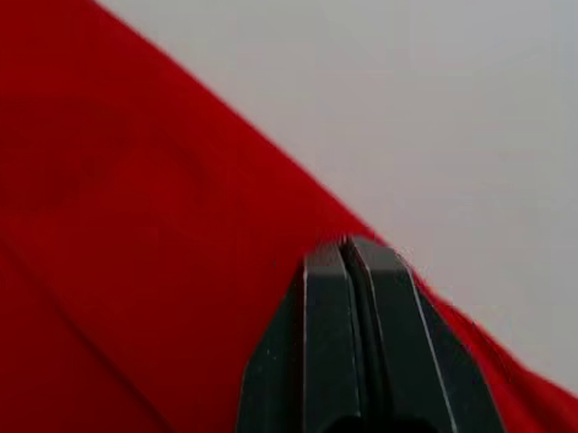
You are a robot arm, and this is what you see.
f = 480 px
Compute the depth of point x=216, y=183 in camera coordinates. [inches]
4.1 in
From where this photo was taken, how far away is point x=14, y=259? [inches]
3.9 in
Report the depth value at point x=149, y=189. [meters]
0.104 m
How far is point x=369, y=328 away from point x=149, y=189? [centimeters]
6.1 cm
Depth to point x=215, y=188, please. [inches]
4.1 in
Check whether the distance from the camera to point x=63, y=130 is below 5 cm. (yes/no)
no
